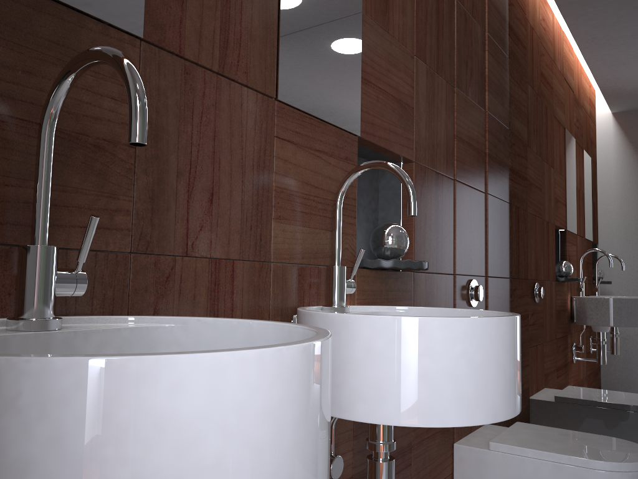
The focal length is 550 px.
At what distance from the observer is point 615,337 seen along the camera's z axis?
2.09m

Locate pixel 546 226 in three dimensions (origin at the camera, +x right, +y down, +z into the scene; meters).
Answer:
(0.93, -0.05, 2.26)

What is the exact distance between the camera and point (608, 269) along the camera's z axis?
212 centimetres

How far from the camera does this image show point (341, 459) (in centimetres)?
113

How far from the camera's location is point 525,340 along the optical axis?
2274 mm

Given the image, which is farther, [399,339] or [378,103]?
[378,103]

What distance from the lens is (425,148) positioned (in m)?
1.67

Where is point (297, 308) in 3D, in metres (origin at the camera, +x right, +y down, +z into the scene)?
(-0.04, 0.13, 1.05)

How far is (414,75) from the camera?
1620 mm

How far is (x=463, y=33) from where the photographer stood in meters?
1.96

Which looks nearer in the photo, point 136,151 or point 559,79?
point 136,151

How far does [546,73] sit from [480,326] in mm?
1799

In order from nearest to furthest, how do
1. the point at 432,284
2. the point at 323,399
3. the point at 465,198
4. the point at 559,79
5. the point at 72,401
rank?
the point at 72,401, the point at 323,399, the point at 432,284, the point at 465,198, the point at 559,79

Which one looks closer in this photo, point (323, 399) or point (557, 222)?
point (323, 399)

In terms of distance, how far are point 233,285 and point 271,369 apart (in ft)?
1.88

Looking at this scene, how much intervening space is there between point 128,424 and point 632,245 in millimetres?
2171

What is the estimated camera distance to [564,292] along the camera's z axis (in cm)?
220

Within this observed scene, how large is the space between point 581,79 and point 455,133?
2.47 ft

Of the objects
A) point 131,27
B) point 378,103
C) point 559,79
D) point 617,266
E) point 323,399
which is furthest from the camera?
point 559,79

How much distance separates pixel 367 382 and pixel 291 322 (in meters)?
0.25

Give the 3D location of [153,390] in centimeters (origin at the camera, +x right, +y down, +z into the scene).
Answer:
(-11, 10, 35)

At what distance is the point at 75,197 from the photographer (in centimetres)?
73

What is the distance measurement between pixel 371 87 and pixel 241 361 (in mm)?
1133
